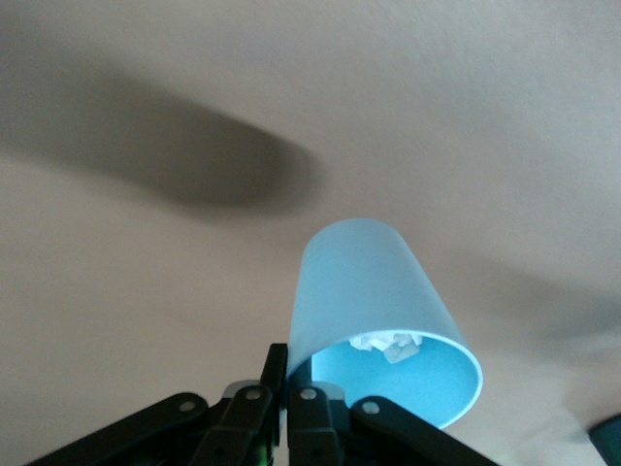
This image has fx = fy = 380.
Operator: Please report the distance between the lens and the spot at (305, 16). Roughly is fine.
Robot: Roughly 19 centimetres.
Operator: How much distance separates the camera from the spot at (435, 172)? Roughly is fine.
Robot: I'd say 26 centimetres.
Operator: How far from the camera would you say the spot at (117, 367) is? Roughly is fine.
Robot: Maybe 35 centimetres.
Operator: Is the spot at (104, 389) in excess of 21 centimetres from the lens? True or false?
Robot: true
